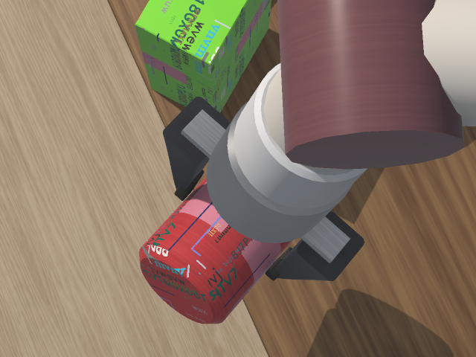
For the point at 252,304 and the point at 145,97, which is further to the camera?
the point at 145,97

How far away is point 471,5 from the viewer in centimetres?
55.9

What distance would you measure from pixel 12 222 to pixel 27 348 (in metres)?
0.191

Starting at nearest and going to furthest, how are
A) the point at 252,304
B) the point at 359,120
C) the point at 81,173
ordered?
the point at 359,120, the point at 252,304, the point at 81,173

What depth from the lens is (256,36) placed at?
1.003 m

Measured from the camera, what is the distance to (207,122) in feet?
2.475

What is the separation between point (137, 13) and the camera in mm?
1046

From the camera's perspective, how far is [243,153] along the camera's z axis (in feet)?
2.200

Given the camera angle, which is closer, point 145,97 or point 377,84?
point 377,84

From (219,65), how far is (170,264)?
0.570 ft

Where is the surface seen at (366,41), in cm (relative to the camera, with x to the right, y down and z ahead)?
(5.8, -6.2, 54.9)

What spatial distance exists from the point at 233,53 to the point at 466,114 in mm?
384

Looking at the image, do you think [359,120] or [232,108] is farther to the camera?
[232,108]

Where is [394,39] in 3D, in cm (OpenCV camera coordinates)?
(7.0, -6.2, 54.9)

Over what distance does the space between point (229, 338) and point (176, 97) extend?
854 millimetres

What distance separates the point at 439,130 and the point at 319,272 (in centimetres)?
21.5

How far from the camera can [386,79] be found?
1.791ft

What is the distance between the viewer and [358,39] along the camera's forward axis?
549mm

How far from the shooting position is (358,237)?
760 mm

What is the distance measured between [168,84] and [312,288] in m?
0.204

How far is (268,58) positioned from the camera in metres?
1.038

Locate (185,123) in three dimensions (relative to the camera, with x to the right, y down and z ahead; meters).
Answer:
(-0.032, -0.034, 0.757)

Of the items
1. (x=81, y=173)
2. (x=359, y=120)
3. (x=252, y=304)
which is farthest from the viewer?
(x=81, y=173)
